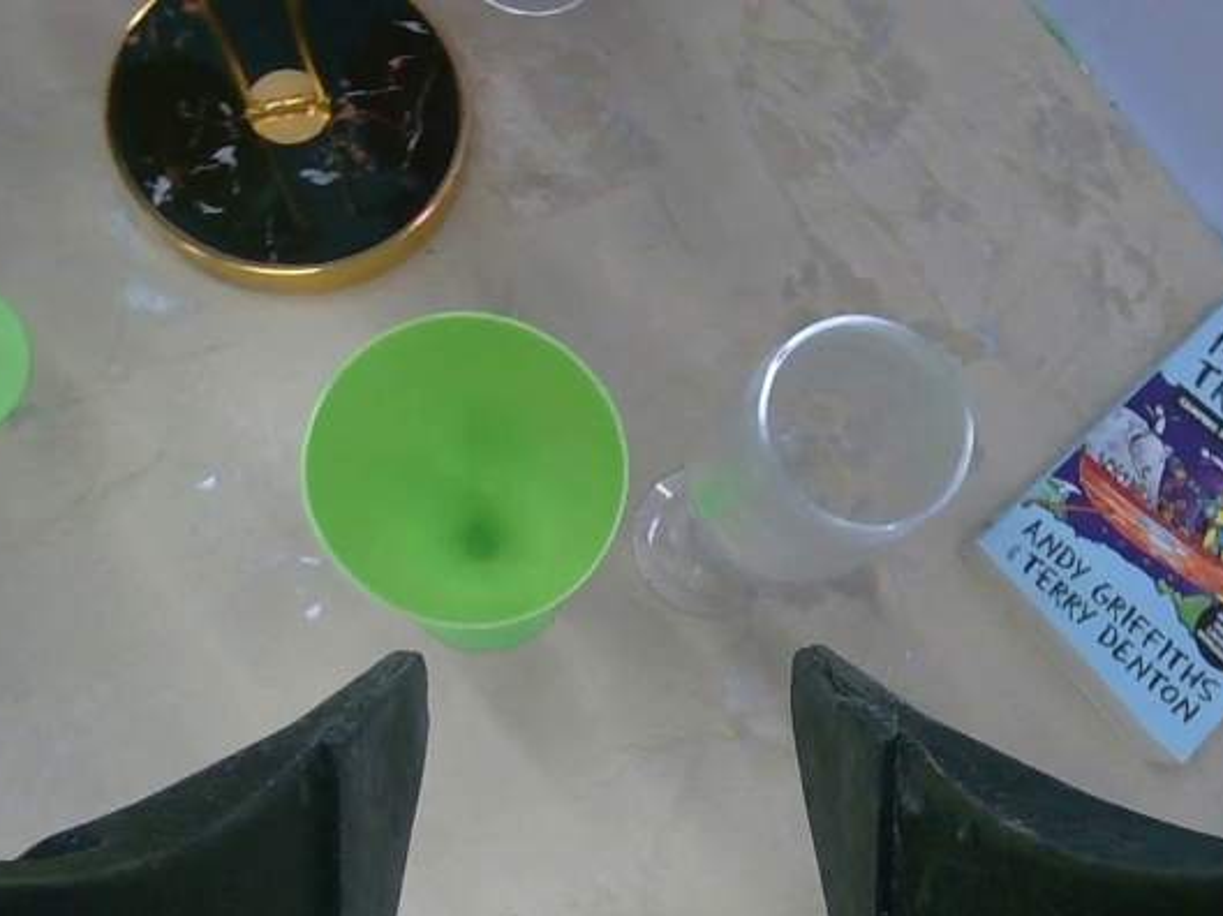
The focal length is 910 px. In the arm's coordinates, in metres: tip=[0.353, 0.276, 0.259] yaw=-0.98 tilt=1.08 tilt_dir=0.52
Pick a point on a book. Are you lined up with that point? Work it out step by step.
Book: pixel (1164, 556)
Where the gripper would land if it went straight down: (534, 706)
Offset right in the image ~ 0.284 m
Offset up in the image ~ 0.066 m
Image right, in the arm's axes = (cos(yaw), sin(yaw)) = (cos(-0.98), sin(-0.98)) = (0.557, -0.830)
Image up, in the arm's axes = (-sin(yaw), cos(yaw)) = (0.830, 0.557)
Move = offset right * image right + offset up * image up = 0.284 * (0.557, -0.830) + 0.066 * (0.830, 0.557) = (0.213, -0.199) m
New position = tip + move = (0.353, 0.276) + (0.213, -0.199) = (0.566, 0.077) m
Distance to move = sqrt(0.213**2 + (-0.199)**2) = 0.291 m
Lined up (within 0.02 m)? 0.291 >= 0.02, so no
